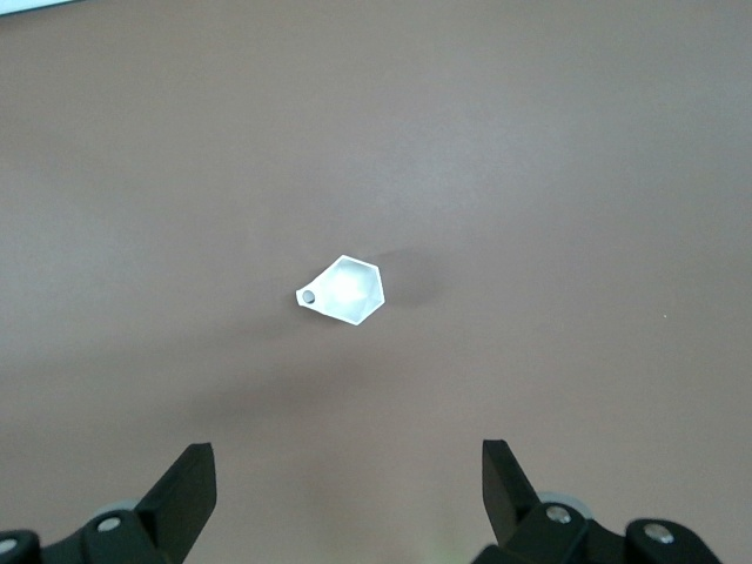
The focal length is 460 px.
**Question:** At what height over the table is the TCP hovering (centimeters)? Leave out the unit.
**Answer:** 49.2

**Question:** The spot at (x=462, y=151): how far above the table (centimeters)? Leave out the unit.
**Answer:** 0.0

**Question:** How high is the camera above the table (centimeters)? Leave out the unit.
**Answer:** 64.7

